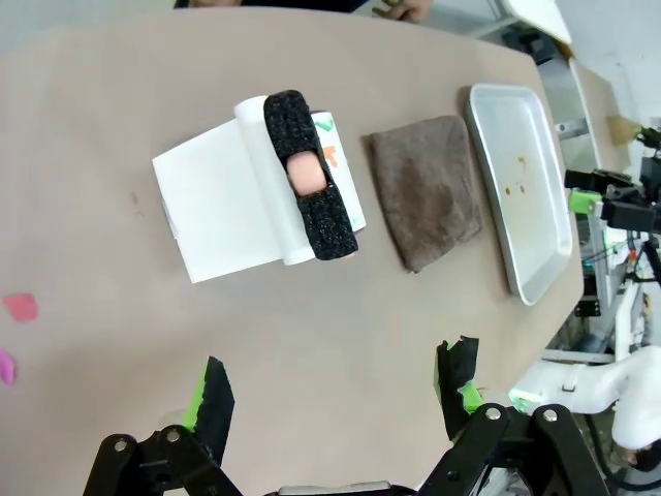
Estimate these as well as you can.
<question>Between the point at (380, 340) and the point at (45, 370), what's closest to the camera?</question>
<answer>The point at (45, 370) sits closer.</answer>
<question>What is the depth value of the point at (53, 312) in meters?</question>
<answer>Roughly 0.211 m from the viewpoint.</answer>
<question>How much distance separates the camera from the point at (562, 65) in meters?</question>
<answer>The camera is 2.667 m from the point at (562, 65).</answer>
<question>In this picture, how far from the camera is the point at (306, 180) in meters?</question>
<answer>Maybe 0.165 m.</answer>
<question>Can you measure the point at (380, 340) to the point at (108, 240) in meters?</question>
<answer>Straight line: 0.279 m.</answer>
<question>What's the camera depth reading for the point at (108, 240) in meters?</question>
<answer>About 0.239 m from the camera.</answer>
